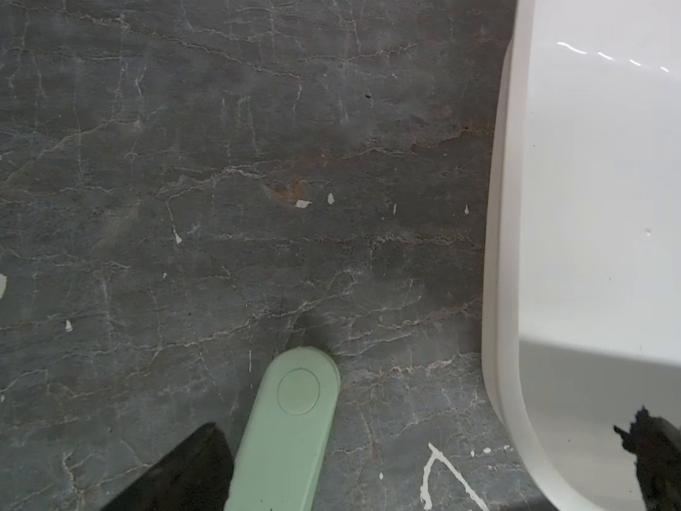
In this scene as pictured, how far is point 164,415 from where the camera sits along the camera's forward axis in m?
0.206

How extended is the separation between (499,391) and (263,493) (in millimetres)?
97

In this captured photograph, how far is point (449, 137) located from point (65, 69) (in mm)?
197

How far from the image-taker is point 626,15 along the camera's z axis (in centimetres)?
19.6

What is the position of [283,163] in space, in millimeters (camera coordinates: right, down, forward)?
(-27, -46, 224)

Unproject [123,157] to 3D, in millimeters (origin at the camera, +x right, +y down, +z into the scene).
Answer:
(-101, -46, 228)

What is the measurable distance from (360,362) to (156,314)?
0.093m

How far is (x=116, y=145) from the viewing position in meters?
0.229

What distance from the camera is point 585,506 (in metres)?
0.123

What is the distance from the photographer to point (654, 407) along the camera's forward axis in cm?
18.9

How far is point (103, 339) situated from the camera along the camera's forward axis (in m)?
0.212

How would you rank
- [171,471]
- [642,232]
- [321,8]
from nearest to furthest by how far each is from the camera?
[171,471] < [642,232] < [321,8]

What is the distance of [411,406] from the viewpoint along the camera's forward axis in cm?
20.0

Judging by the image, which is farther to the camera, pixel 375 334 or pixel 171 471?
pixel 375 334

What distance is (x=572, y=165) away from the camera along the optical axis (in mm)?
211

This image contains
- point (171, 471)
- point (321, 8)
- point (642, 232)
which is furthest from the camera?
point (321, 8)

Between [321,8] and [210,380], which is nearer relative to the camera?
[210,380]

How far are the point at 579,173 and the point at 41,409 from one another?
10.72 inches

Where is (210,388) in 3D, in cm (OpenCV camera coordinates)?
(-5.3, 5.4, 20.6)

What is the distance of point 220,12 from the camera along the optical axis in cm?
24.2

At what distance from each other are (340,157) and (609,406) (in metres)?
0.183

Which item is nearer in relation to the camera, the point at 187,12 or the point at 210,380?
the point at 210,380
